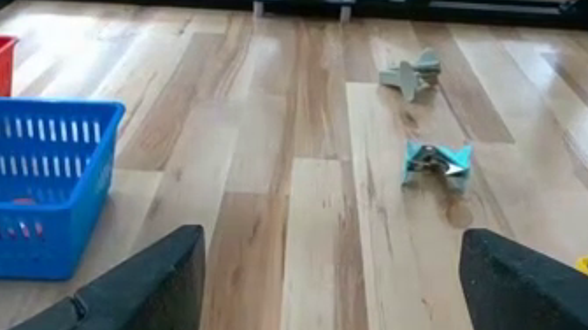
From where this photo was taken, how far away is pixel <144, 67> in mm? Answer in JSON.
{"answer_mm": 561}

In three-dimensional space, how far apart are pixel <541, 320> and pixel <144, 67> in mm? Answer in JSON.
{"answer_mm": 528}

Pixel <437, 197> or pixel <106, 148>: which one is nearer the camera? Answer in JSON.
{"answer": "pixel <106, 148>"}

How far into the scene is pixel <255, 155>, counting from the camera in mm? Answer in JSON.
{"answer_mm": 428}

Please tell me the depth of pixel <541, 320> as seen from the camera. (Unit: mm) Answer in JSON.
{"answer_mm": 80}

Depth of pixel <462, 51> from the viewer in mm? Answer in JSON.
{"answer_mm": 643}

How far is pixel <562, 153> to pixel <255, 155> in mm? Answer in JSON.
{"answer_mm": 244}

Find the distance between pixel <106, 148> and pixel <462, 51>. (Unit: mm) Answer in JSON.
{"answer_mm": 450}

